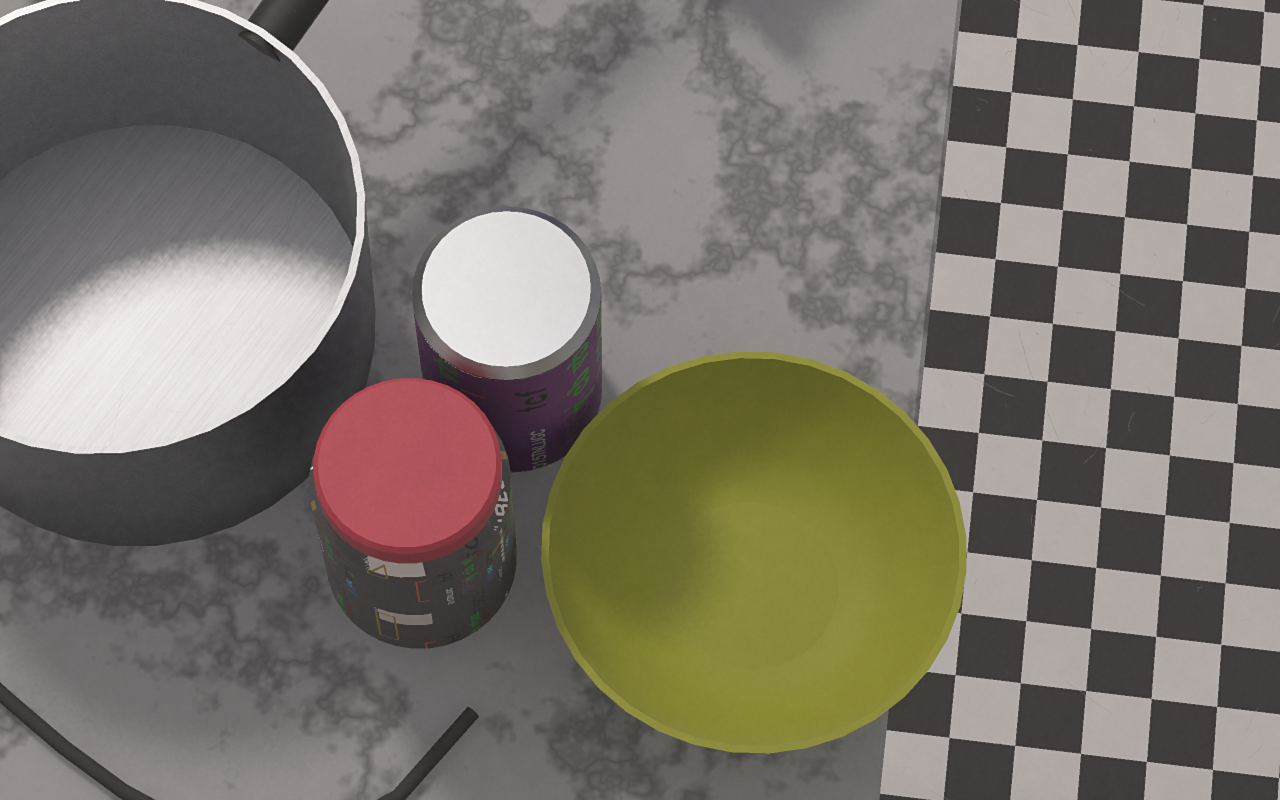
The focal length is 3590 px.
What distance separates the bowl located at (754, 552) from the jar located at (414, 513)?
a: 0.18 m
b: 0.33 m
a
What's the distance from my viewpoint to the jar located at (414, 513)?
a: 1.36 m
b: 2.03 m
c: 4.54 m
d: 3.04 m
a
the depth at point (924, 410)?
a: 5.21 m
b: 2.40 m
b
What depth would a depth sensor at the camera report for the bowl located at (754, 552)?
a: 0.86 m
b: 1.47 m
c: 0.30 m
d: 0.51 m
b
